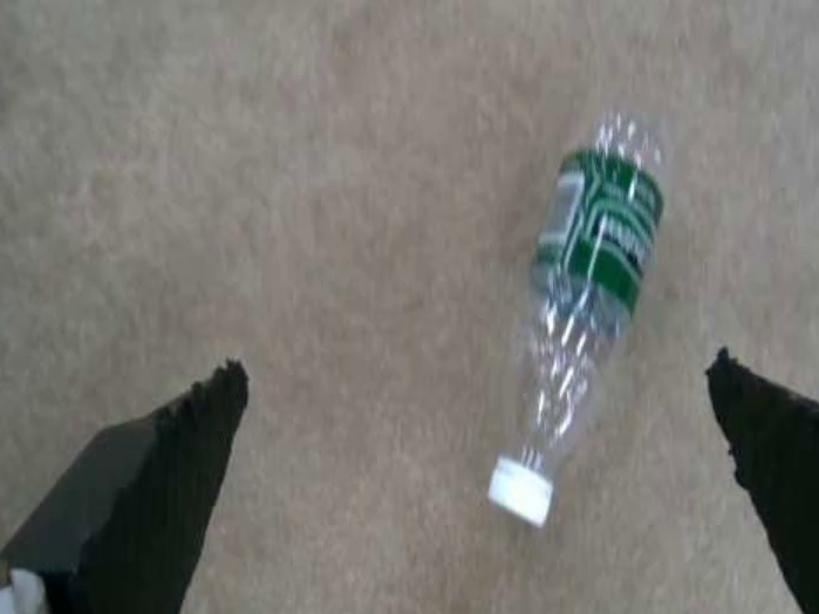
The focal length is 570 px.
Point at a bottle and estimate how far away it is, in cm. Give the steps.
Pixel: (607, 206)
Endpoints: (530, 304), (621, 333)
Span in pixels = √((621 - 530)² + (333 - 304)²) = 96 px
Physical span ≈ 5.0 cm
Depth = focal length × physical span / span in pixels = 570 × 5.0 / 96 = 29.7 cm
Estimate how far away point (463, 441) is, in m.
0.339
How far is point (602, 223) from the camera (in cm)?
29.7
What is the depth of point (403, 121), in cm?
37.9
